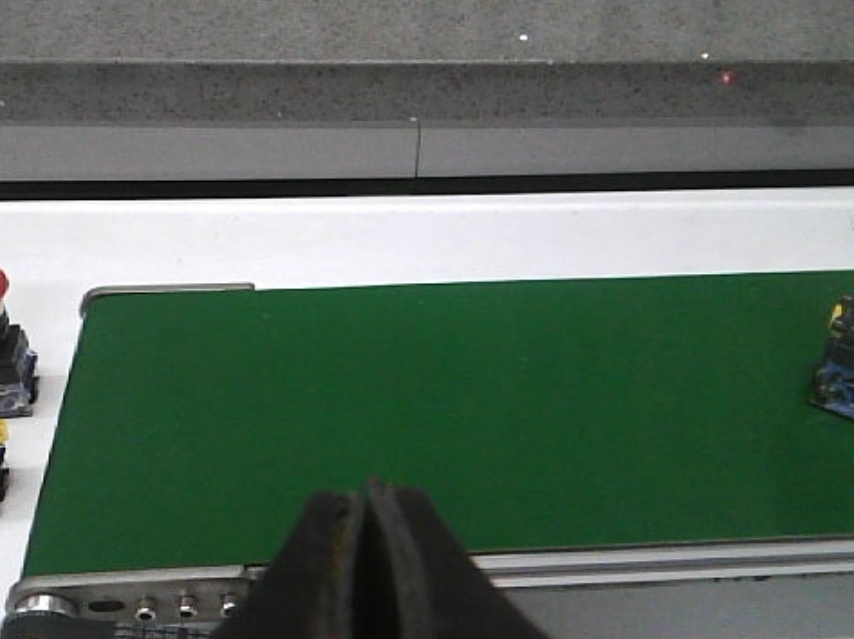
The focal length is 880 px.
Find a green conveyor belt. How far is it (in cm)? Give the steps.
Pixel: (584, 412)
Opposite edges: (57, 435), (804, 400)
Apparent span = √((804 − 57)² + (435 − 400)²) = 748 px
Real span ≈ 30.2 cm
Depth = focal length × real span / apparent span = 880 × 30.2 / 748 = 35.5 cm
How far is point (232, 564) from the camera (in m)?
0.304
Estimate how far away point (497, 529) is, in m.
0.317
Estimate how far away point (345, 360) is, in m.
0.381
